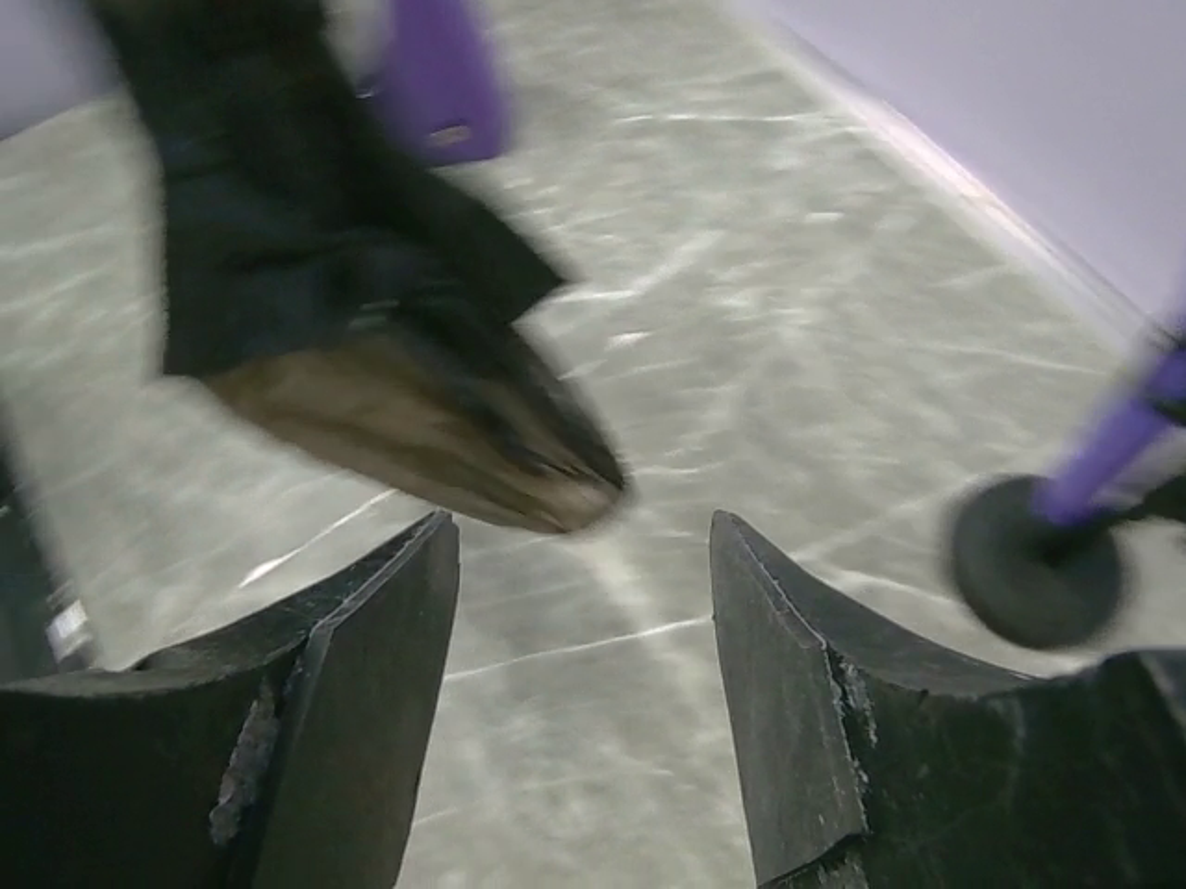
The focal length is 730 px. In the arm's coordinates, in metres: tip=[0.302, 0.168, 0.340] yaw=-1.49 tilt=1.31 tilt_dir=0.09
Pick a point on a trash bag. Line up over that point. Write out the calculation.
Trash bag: pixel (347, 295)
Where the gripper would land: (615, 694)
Offset right in the picture ~ -0.075 m
Offset up in the picture ~ 0.086 m
Picture right, in the arm's axes = (cos(yaw), sin(yaw)) = (cos(-1.49), sin(-1.49)) = (0.081, -0.997)
Picture up, in the arm's axes = (-sin(yaw), cos(yaw)) = (0.997, 0.081)
Move = offset right * picture right + offset up * picture up = -0.075 * (0.081, -0.997) + 0.086 * (0.997, 0.081) = (0.080, 0.082) m
Target = tip + move = (0.302, 0.168) + (0.080, 0.082) = (0.382, 0.250) m
Distance to move = sqrt(0.080**2 + 0.082**2) = 0.115 m
Already lined up (within 0.02 m)? 0.115 >= 0.02, so no
